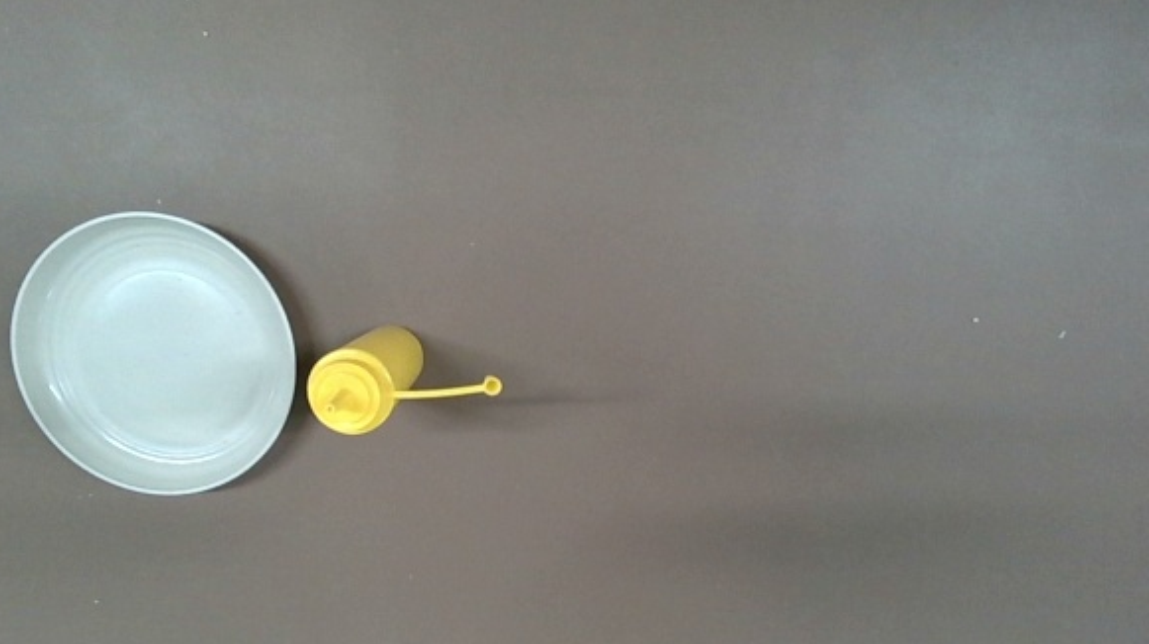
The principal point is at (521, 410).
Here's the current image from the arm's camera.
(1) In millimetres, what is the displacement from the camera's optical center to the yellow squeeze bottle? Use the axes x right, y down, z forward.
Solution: (-84, -15, 403)
